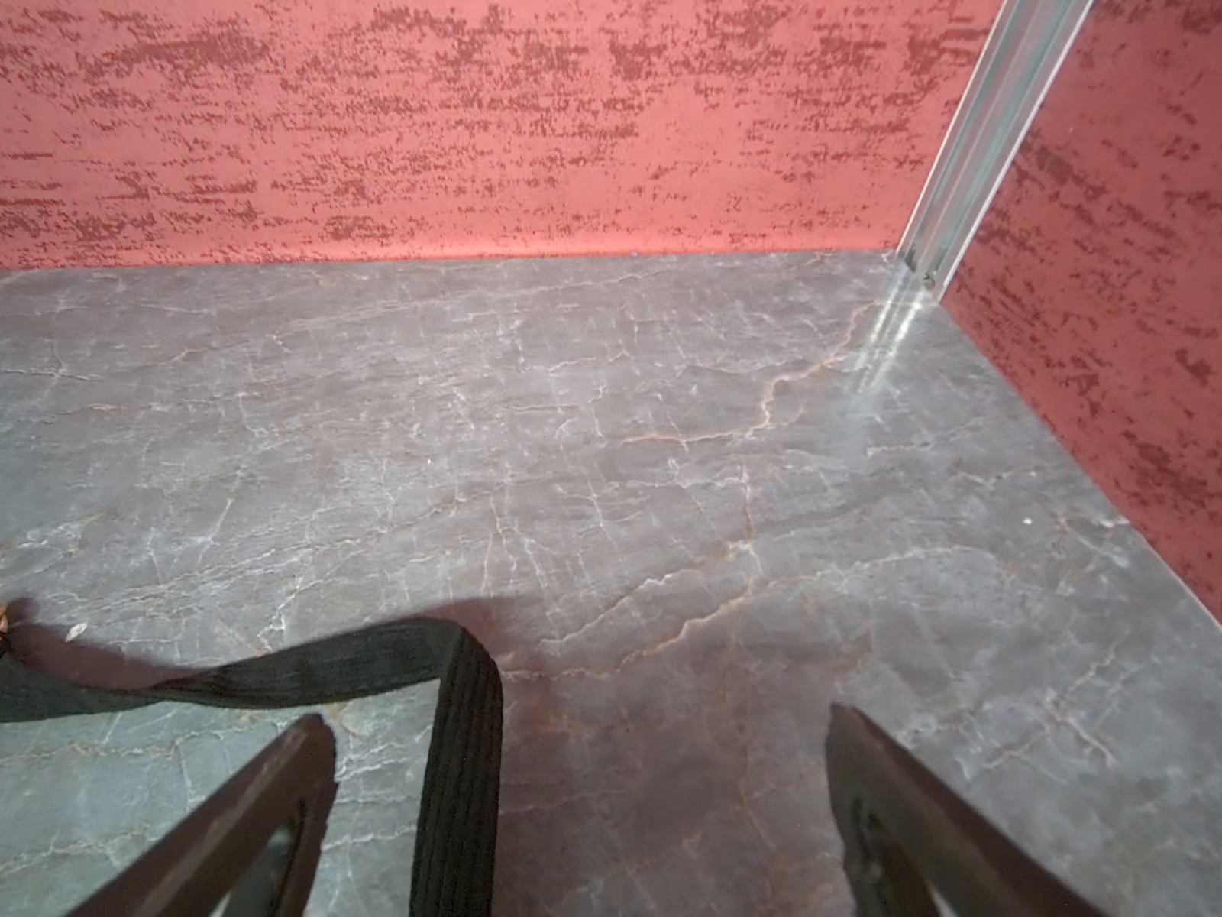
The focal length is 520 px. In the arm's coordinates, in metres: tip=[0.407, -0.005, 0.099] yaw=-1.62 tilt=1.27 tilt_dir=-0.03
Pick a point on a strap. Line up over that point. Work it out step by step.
Strap: pixel (460, 716)
Where the gripper would land: (583, 851)
Gap right in the picture ≈ -0.039 m
Gap up in the picture ≈ 0.029 m
Picture right, in the arm's axes = (cos(yaw), sin(yaw)) = (cos(-1.62), sin(-1.62)) = (-0.049, -0.999)
Picture up, in the arm's axes = (-sin(yaw), cos(yaw)) = (0.999, -0.049)
Move = gap right × picture right + gap up × picture up = -0.039 × (-0.049, -0.999) + 0.029 × (0.999, -0.049) = (0.031, 0.038) m
Goal = tip + move = (0.407, -0.005) + (0.031, 0.038) = (0.438, 0.033) m
Length of the move = √(0.031² + 0.038²) = 0.049 m
Lined up before moving (within 0.02 m)? 0.049 ≥ 0.02, so no
